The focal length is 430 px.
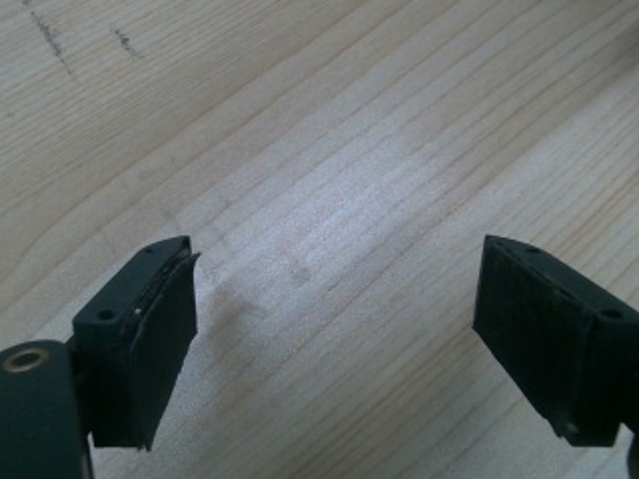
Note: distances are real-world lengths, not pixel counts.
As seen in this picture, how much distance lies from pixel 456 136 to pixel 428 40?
0.119 feet

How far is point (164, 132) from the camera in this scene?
134 millimetres

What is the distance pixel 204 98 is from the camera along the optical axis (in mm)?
138

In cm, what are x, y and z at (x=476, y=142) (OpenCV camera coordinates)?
(4.8, -3.0, 13.7)

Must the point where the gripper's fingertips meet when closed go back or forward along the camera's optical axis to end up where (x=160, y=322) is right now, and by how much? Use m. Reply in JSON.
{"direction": "back", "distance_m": 0.036}

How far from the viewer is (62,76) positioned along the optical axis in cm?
13.8

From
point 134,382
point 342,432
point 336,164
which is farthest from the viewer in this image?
point 336,164

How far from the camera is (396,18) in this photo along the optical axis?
0.488 feet

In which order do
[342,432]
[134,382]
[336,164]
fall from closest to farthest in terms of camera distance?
[134,382] < [342,432] < [336,164]

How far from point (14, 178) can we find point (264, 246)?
3.22 inches

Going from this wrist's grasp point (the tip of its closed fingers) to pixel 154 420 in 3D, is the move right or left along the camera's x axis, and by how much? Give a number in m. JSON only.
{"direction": "left", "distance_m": 0.032}

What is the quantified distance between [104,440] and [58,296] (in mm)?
65

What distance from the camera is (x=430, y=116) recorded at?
139mm

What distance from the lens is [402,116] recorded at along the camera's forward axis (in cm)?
13.9

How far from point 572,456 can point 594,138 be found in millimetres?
92

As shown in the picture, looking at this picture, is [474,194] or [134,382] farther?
[474,194]

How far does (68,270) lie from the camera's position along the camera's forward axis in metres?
0.12

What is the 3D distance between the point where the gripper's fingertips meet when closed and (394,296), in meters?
0.02

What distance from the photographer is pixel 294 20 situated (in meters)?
0.15

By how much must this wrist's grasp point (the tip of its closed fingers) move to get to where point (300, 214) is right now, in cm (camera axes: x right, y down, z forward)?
(-0.9, -1.4, 1.5)

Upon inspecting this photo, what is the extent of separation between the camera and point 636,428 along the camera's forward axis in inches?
2.71

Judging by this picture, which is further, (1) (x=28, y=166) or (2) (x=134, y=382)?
(1) (x=28, y=166)

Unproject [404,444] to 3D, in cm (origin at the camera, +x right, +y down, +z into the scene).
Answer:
(2.2, 5.3, 11.2)

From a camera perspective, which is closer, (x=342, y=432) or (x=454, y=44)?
(x=342, y=432)

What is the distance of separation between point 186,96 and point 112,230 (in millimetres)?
49

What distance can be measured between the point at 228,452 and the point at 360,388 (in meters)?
0.04

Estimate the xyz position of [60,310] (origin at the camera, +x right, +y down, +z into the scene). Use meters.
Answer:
(-0.073, 0.020, 0.117)
